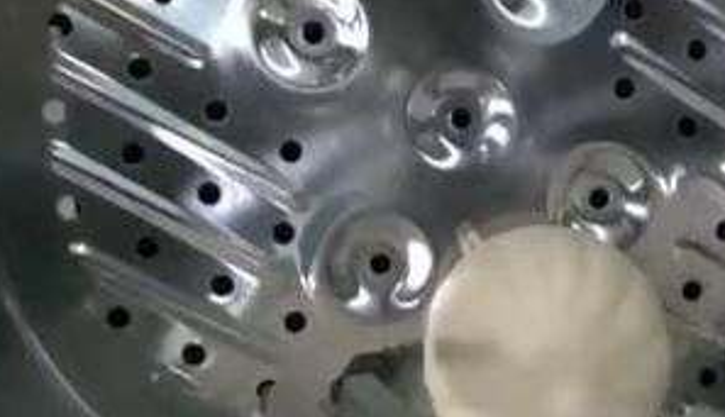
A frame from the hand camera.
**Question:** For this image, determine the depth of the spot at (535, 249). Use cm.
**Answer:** The camera is 22.5 cm from the spot at (535, 249).

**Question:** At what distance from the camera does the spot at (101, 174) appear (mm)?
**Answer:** I'd say 256 mm.

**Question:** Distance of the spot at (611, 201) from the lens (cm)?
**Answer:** I'd say 24.6 cm.

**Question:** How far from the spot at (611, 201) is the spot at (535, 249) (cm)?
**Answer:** I get 3.9 cm.

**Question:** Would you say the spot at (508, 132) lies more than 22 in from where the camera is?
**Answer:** no

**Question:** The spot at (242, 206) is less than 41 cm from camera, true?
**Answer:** yes

